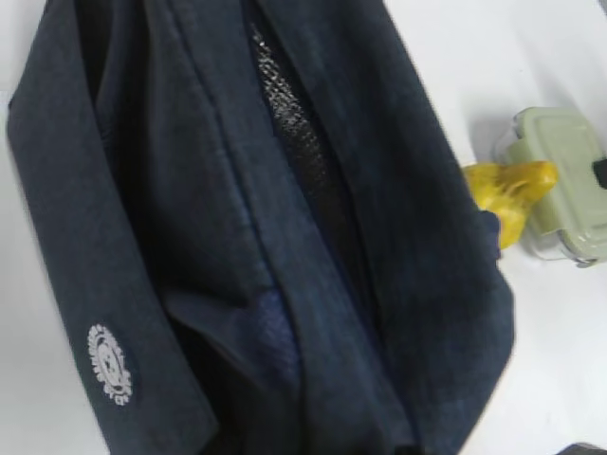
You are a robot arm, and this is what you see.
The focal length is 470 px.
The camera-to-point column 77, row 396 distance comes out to 30.9 centimetres.
